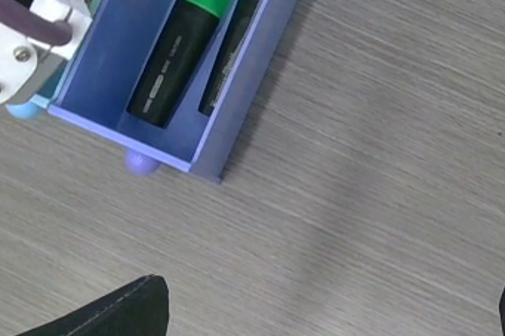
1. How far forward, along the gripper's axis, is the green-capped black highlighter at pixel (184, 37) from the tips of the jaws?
8.3 in.
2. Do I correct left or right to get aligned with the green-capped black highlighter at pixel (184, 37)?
Left.
